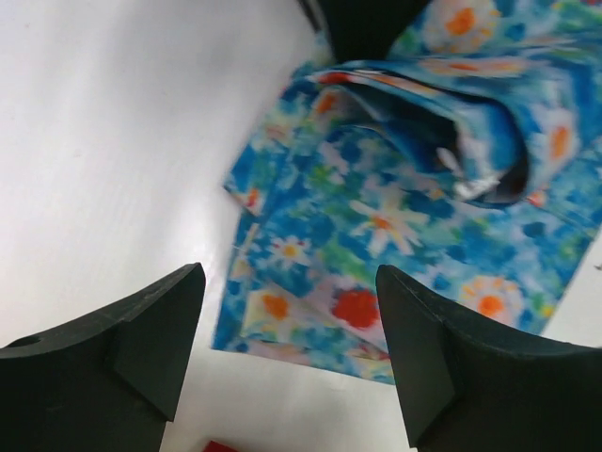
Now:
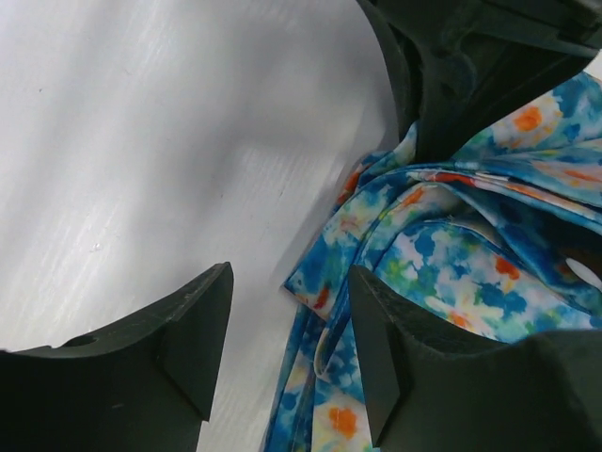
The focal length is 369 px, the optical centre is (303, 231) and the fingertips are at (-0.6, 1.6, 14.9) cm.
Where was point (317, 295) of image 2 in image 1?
[247, 194]
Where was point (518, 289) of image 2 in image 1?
[446, 196]
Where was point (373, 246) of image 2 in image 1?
[299, 152]
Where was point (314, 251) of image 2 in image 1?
[243, 157]
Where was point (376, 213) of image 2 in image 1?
[297, 121]
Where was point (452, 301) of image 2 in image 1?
[377, 206]
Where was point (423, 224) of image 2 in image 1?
[341, 130]
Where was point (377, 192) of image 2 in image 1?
[293, 100]
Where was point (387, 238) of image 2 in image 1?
[311, 145]
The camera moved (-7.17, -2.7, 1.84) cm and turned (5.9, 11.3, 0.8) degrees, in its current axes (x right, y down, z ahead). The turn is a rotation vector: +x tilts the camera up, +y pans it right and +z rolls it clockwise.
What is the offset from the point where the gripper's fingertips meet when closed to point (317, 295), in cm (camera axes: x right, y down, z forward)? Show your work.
Match in image 1: (247, 194)
Lens distortion: small
With the camera's turn undone = (247, 194) rotated by (-5.9, -11.3, -0.8) degrees = (169, 233)
Shift in x = 169 - 317 = -148 px
Pixels from centre = 169 - 303 = -134 px
Depth = (focal length * move right - pixels from centre * move ahead) / shift = (369 * (-7.17) - (-134) * 1.84) / (-148) = (-2645.73 - (-246.56)) / (-148) = -2399.17 / (-148) = 16.2 cm
Right of the camera = (x - centre x) * depth / focal length = (317 - 303) * 16.2 / 369 = 0.6 cm
Down from the camera = (y - centre y) * depth / focal length = (295 - 231) * 16.2 / 369 = 2.8 cm
From the fingertips = (right, down, depth) - fingertips = (0.6, 2.8, 16.2) - (-0.6, 1.6, 14.9) = (1.2, 1.2, 1.3) cm
Between the fingers? maybe
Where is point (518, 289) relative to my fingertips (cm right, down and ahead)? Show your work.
Match in image 1: (446, 196)
Lens distortion: small
With the camera's turn undone = (446, 196) rotated by (-5.9, -11.3, -0.8) degrees = (367, 234)
Shift in x = 367 - 518 = -151 px
Pixels from centre = 367 - 303 = 64 px
Depth = (focal length * move right - pixels from centre * move ahead) / shift = (369 * (-7.17) - 64 * 1.84) / (-151) = (-2645.73 - 117.76) / (-151) = -2763.49 / (-151) = 18.3 cm
Right of the camera = (x - centre x) * depth / focal length = (518 - 303) * 18.3 / 369 = 10.7 cm
Down from the camera = (y - centre y) * depth / focal length = (289 - 231) * 18.3 / 369 = 2.9 cm
From the fingertips = (right, down, depth) - fingertips = (10.7, 2.9, 18.3) - (-0.6, 1.6, 14.9) = (11.3, 1.3, 3.4) cm
Between the fingers? no
